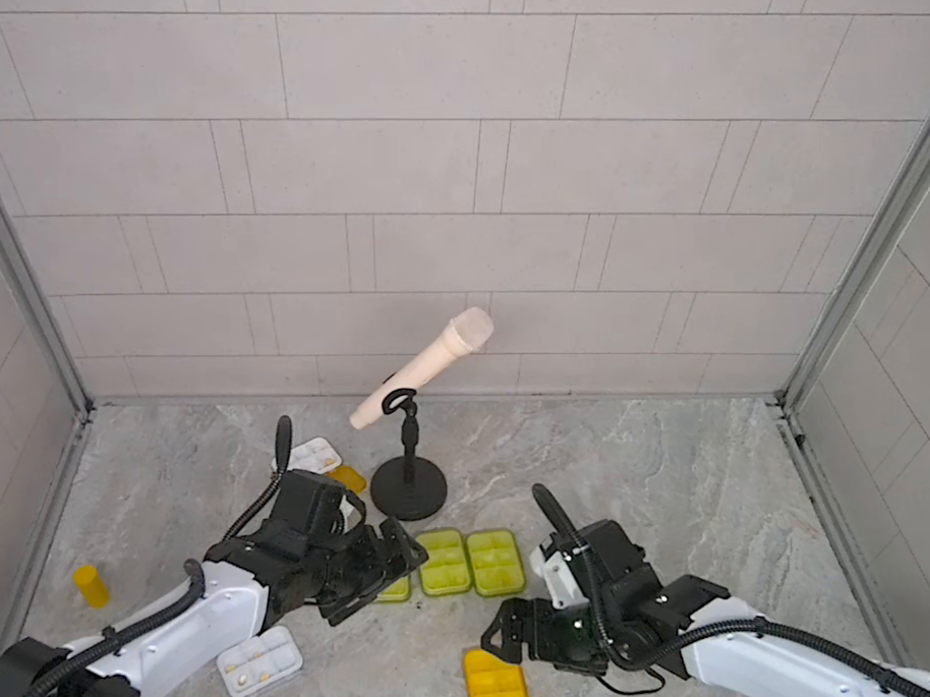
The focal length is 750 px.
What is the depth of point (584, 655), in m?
0.758
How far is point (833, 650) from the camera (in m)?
0.532
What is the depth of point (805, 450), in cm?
122.4
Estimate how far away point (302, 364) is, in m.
1.217
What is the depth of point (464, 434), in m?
1.189
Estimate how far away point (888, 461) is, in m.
1.042
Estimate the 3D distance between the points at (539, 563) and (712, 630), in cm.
27.2
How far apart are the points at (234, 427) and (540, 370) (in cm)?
50.5
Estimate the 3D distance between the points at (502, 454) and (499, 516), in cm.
11.8
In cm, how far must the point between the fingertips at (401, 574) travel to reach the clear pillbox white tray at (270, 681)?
20.6
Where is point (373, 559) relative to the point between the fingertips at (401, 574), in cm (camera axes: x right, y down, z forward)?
-2.8, -3.1, -9.8
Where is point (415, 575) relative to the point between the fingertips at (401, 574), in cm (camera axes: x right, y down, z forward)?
1.8, 2.0, 12.1
